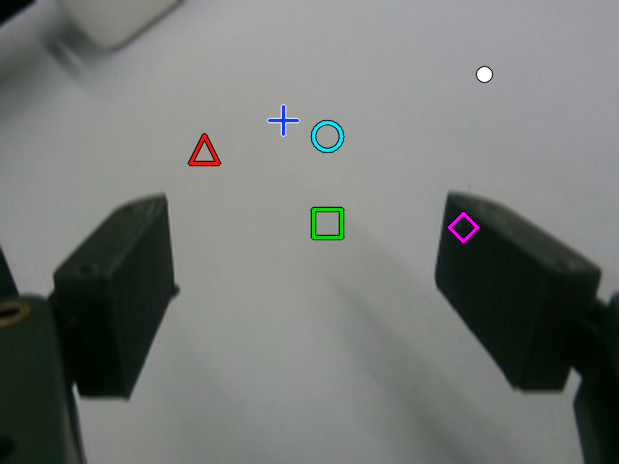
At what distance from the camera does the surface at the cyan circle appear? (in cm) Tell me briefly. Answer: Looks like 21.8 centimeters.
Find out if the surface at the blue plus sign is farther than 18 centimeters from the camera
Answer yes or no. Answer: Yes.
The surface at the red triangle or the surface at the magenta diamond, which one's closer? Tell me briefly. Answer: Should be the surface at the magenta diamond.
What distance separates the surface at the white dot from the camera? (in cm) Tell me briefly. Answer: It's 21.0 centimeters away.
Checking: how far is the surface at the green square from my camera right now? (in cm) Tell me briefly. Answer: That's 18.7 centimeters.
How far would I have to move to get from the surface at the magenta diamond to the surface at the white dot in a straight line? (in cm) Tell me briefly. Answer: Around 14.1 centimeters.
